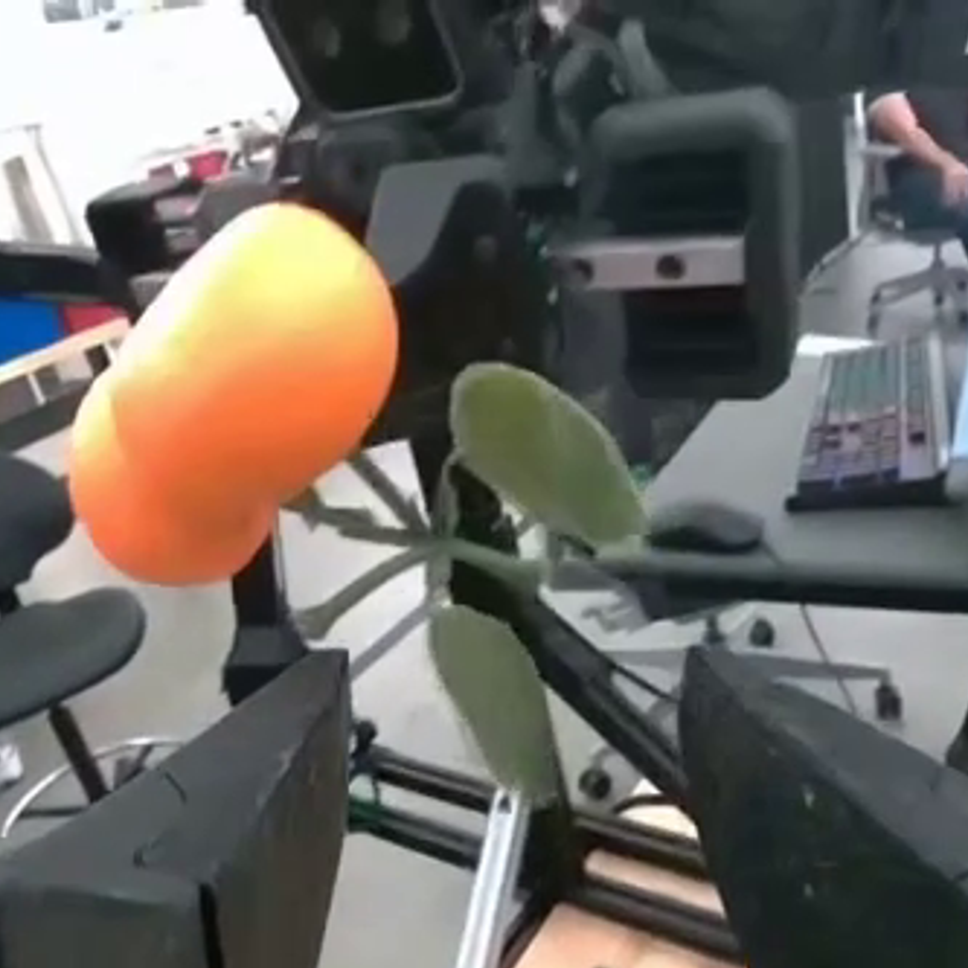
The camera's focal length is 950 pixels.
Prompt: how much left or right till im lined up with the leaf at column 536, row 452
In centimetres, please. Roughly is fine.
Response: Right: 1 cm.

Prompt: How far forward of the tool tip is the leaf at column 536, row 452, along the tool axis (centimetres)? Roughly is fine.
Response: 8 cm.

